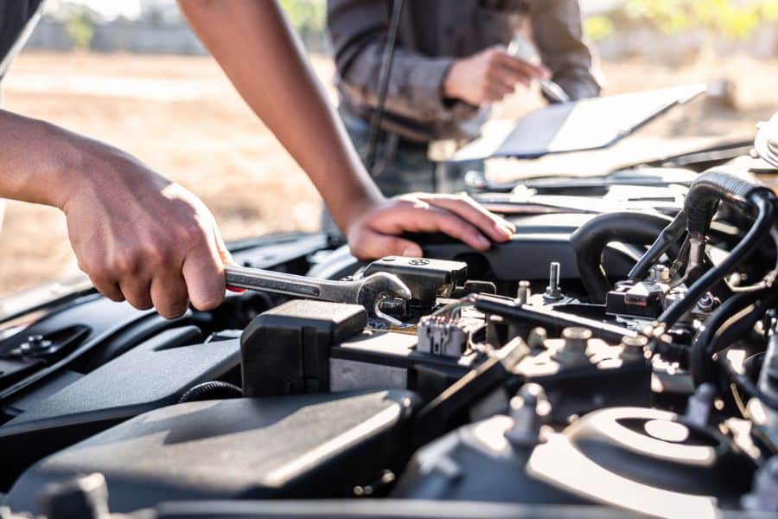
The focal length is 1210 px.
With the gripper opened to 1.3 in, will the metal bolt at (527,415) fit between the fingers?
Yes.

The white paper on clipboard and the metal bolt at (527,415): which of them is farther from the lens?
white paper on clipboard

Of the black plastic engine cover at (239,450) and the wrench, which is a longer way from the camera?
wrench

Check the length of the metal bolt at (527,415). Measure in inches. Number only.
1.6

